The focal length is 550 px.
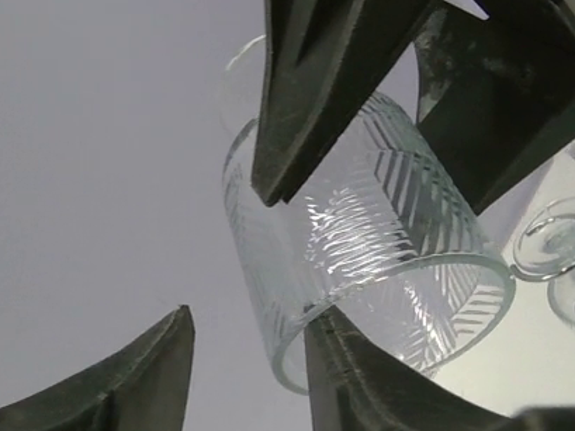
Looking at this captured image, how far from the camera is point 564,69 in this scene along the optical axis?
0.177m

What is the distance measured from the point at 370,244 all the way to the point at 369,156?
0.027 metres

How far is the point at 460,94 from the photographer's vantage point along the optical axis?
196 millimetres

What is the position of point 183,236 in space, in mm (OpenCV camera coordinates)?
(-106, 22, 557)

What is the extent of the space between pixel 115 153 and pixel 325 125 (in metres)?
0.381

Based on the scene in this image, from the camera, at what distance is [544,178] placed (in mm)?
768

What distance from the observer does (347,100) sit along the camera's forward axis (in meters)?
0.134

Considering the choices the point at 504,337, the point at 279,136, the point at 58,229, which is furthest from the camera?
the point at 504,337

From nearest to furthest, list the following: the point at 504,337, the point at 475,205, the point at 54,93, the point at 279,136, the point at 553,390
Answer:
the point at 279,136 < the point at 475,205 < the point at 54,93 < the point at 553,390 < the point at 504,337

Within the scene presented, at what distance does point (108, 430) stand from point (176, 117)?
453 millimetres

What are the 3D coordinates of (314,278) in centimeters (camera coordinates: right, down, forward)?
(0.7, 1.7, 14.3)

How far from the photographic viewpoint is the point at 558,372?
21.25 inches

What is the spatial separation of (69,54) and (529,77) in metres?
0.363

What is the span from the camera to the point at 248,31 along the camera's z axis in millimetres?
532

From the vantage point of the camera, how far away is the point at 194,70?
50.4cm

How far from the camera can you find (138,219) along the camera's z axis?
0.517m

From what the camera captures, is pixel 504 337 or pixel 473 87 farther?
pixel 504 337

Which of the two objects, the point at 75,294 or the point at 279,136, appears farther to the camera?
the point at 75,294

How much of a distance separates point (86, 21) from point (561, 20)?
37.8cm

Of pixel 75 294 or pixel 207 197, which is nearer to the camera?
pixel 75 294

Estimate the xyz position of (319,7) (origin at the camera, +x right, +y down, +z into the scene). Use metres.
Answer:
(0.008, -0.052, 0.142)

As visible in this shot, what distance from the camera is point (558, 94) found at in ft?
0.576

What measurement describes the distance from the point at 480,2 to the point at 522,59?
0.023m
